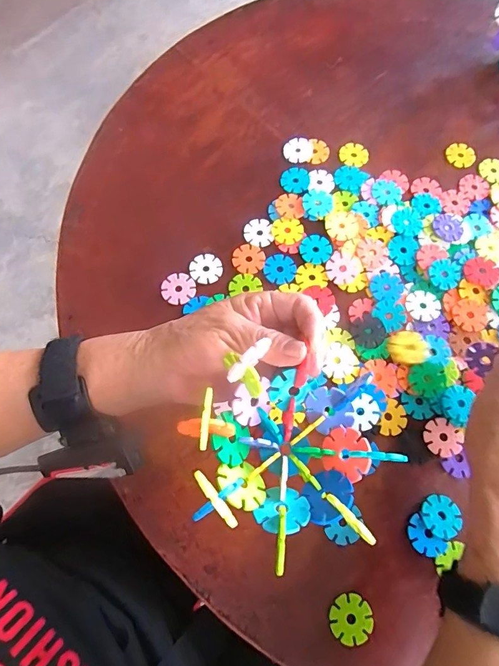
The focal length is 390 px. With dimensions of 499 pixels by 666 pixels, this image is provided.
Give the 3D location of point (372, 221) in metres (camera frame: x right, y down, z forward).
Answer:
(0.126, -0.113, 0.403)

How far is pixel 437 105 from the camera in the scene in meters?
0.46

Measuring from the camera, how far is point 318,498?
0.760 ft

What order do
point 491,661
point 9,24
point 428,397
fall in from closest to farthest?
point 491,661 < point 428,397 < point 9,24

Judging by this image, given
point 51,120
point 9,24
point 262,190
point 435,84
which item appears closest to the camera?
point 262,190

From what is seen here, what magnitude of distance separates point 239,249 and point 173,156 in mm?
138

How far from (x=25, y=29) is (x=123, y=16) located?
0.29 metres

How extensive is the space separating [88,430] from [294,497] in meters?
0.15

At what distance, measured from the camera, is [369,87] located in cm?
47.1

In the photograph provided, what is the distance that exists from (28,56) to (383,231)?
4.246 ft

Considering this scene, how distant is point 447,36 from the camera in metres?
0.50

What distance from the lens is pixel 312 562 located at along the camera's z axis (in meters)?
0.30

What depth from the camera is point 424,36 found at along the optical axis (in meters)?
0.50

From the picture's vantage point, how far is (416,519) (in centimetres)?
31.2

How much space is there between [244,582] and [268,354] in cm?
18.3

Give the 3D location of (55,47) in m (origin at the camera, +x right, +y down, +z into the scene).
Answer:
(-0.566, -0.832, 1.169)

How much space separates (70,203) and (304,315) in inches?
11.84

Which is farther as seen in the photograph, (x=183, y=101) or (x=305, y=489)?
(x=183, y=101)

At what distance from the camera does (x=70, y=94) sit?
3.715ft

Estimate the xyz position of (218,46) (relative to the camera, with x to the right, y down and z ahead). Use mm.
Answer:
(-37, -344, 479)

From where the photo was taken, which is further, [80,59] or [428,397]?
[80,59]

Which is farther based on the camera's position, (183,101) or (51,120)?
(51,120)

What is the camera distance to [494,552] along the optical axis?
0.22m
